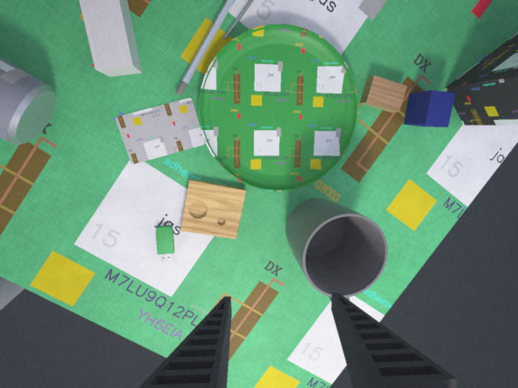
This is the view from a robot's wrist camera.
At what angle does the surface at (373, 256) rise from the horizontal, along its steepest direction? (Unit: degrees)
89 deg

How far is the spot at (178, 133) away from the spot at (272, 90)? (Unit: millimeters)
118 mm

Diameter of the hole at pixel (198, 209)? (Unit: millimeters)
21 mm

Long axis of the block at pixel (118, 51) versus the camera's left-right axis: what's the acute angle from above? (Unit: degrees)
82 deg

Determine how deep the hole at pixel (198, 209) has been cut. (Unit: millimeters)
4 mm

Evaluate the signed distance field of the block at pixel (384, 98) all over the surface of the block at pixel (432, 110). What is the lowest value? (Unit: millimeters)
15 mm

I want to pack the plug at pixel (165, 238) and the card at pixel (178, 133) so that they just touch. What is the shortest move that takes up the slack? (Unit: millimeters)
77 mm

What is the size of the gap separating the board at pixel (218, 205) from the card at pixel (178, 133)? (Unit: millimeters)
33 mm

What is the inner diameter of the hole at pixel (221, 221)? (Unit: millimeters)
10 mm

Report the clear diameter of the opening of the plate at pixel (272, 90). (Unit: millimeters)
180 mm

